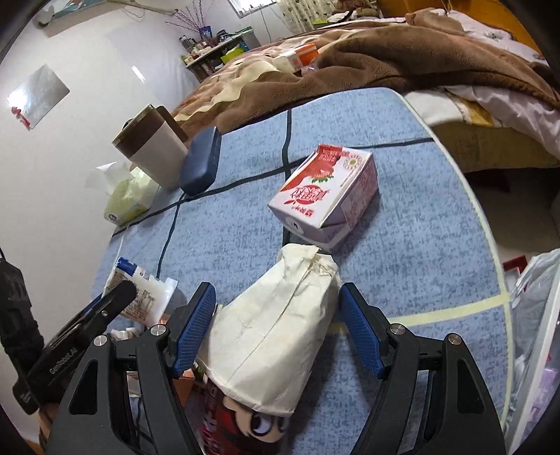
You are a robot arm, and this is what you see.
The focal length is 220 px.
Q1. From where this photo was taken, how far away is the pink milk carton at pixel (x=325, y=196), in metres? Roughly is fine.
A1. 0.13 m

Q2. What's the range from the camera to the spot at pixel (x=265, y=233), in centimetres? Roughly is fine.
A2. 19 cm

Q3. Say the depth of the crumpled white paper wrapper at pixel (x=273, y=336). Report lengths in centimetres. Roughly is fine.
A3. 9 cm

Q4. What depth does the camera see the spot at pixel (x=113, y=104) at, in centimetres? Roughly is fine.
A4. 103 cm

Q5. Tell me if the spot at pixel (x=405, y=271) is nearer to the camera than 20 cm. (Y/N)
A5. Y

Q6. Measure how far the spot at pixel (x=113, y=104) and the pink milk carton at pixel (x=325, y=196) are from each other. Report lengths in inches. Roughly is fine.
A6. 69 in

